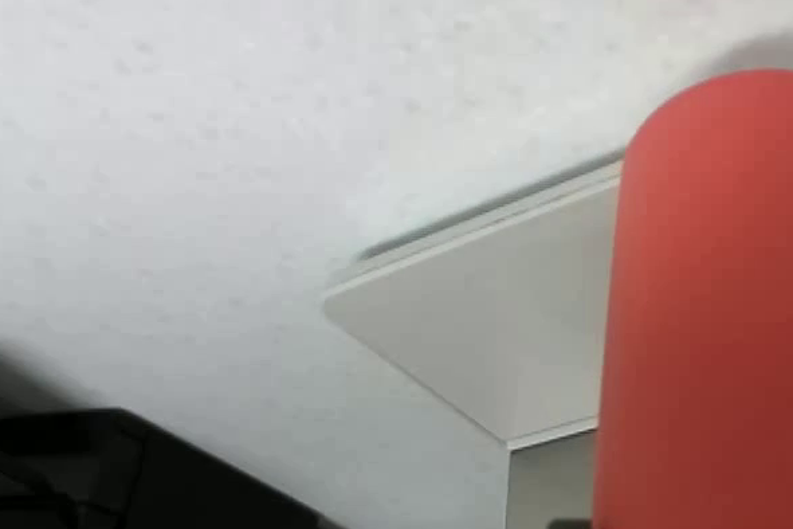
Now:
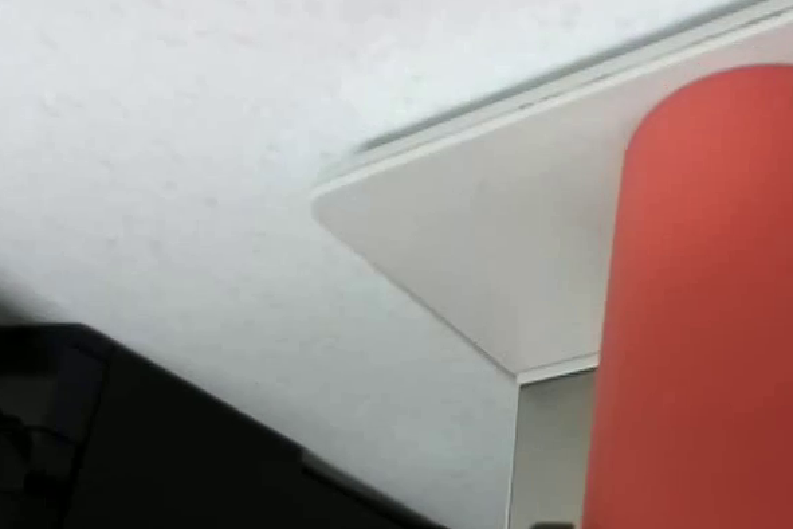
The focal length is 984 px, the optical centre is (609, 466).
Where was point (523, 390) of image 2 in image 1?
[514, 455]
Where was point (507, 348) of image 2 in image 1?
[498, 419]
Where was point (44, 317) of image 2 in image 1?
[89, 404]
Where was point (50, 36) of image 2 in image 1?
[103, 174]
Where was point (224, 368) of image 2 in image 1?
[247, 444]
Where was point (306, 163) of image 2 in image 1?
[318, 267]
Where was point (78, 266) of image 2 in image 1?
[120, 359]
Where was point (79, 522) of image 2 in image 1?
out of view
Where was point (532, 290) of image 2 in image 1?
[515, 369]
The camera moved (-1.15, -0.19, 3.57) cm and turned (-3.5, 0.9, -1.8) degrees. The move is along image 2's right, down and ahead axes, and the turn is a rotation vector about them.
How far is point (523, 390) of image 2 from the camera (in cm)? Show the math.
Same point in image 1: (514, 455)
Lens distortion: small
Without the rotation = (514, 455) rotated by (3.5, -0.9, 1.8) degrees = (499, 391)
Disparity in x = 499 - 523 = -24 px
Pixels from centre = 499 - 609 = -110 px
Depth = (focal length × move right - pixels from centre × move ahead) / disparity = (984 × (-1.15) - (-110) × 3.57) / (-24) = (-1131.6 - (-392.7)) / (-24) = -738.9 / (-24) = 30.8 cm
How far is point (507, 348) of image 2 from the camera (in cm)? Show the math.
Same point in image 1: (498, 419)
Lens distortion: small
Without the rotation = (498, 419) rotated by (3.5, -0.9, 1.8) degrees = (484, 355)
Disparity in x = 484 - 507 = -23 px
Pixels from centre = 484 - 609 = -125 px
Depth = (focal length × move right - pixels from centre × move ahead) / disparity = (984 × (-1.15) - (-125) × 3.57) / (-23) = (-1131.6 - (-446.25)) / (-23) = -685.35 / (-23) = 29.8 cm
